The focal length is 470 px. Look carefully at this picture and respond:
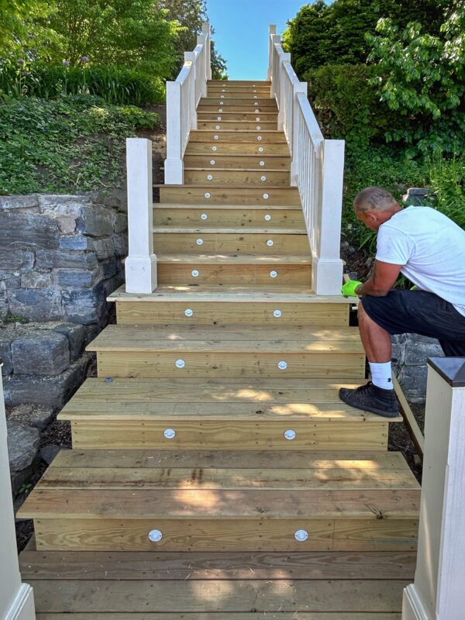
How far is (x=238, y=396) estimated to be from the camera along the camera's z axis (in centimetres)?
256

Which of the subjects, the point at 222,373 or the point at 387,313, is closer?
the point at 387,313

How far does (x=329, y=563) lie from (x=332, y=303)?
66.3 inches

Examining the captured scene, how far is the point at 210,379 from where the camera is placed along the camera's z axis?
2797 mm

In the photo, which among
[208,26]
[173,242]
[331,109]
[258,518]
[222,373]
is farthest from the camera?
[208,26]

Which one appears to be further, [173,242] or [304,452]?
[173,242]

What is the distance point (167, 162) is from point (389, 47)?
8.71 feet

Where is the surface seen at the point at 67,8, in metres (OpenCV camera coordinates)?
(-3.21, -5.86, 9.05)

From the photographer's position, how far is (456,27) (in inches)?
187

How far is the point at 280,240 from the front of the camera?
3.92m

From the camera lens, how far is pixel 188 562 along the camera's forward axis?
190 centimetres

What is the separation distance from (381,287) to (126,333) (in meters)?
1.61

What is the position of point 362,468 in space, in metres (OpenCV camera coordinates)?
(0.62, 0.76, 2.22)

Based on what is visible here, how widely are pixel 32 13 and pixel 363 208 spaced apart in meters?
6.73

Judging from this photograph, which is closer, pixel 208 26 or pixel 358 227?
pixel 358 227

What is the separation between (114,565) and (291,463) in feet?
2.96

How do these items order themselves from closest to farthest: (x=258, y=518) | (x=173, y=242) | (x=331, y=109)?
(x=258, y=518) → (x=173, y=242) → (x=331, y=109)

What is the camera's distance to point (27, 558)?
1.93m

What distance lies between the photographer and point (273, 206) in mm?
4270

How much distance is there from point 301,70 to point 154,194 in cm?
495

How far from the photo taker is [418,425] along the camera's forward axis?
3.04 metres

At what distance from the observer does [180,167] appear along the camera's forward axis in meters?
4.75

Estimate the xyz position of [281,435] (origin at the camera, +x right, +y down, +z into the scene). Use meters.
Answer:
(0.25, 0.64, 2.38)
